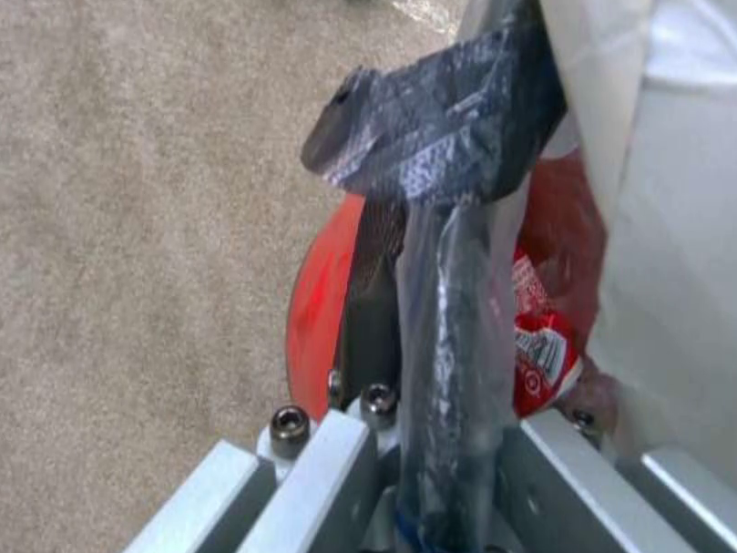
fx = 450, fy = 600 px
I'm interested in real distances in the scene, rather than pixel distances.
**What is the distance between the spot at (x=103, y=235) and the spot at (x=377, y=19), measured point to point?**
411 millimetres

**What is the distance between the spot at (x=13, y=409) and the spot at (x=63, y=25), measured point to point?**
285 millimetres

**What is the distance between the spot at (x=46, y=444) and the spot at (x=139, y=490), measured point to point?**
74 millimetres

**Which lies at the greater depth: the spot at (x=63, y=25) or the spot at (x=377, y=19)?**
the spot at (x=377, y=19)

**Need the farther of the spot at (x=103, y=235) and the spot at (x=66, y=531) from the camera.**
the spot at (x=103, y=235)

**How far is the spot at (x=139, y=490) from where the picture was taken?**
344 millimetres

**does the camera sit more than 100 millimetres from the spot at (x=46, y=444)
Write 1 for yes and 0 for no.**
1

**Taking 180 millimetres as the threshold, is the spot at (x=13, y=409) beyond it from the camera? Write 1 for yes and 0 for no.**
1

